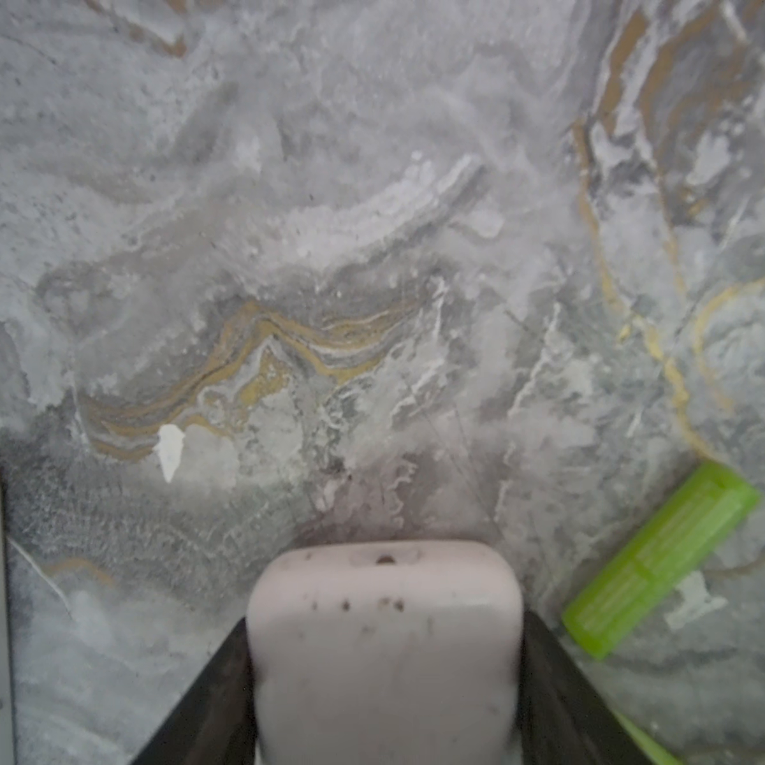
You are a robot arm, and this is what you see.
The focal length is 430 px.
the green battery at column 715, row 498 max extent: 0.042 m
